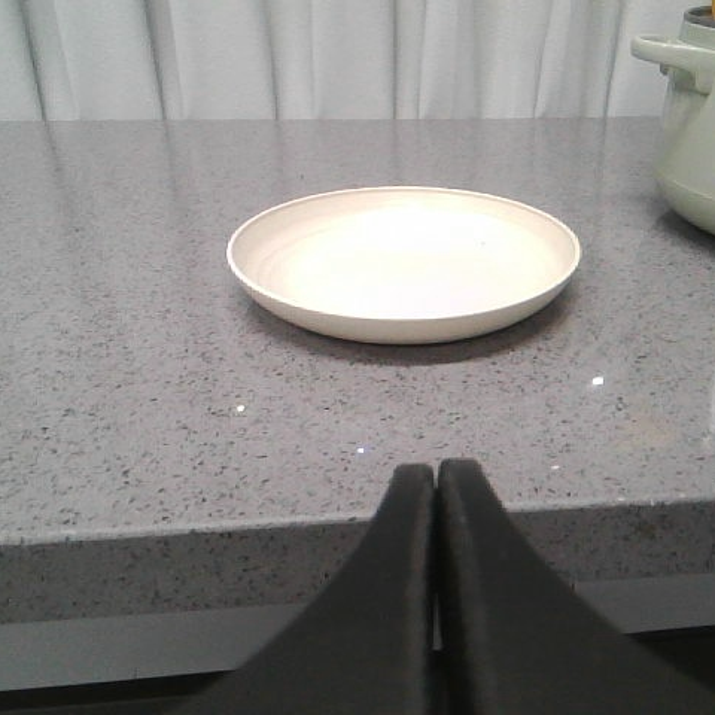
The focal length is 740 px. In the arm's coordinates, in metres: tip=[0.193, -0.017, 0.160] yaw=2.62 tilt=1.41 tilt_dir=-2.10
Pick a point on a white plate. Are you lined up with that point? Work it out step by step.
White plate: pixel (385, 264)
Spot straight below the gripper: below the picture
Offset right in the picture: about -0.020 m
Offset up in the picture: about 0.309 m
Picture right, in the arm's axes = (cos(yaw), sin(yaw)) = (cos(2.62), sin(2.62)) = (-0.867, 0.498)
Picture up, in the arm's axes = (-sin(yaw), cos(yaw)) = (-0.498, -0.867)
Move = offset right * picture right + offset up * picture up = -0.020 * (-0.867, 0.498) + 0.309 * (-0.498, -0.867) = (-0.137, -0.278) m
Target = tip + move = (0.193, -0.017) + (-0.137, -0.278) = (0.056, -0.295) m
Length of the move = sqrt((-0.137)^2 + (-0.278)^2) = 0.310 m
Lined up (within 0.02 m)? 0.310 >= 0.02, so no
